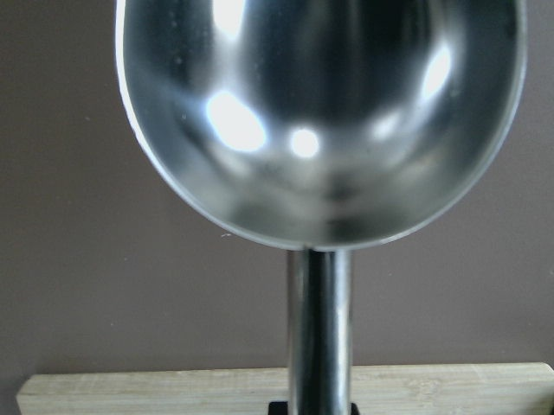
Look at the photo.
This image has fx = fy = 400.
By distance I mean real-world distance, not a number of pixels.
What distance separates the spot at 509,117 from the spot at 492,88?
1.0 cm
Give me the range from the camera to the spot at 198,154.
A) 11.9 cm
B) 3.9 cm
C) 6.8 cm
A) 11.9 cm
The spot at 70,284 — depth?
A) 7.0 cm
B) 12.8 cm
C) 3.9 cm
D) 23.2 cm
D) 23.2 cm
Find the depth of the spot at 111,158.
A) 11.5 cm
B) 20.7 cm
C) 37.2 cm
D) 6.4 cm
B) 20.7 cm
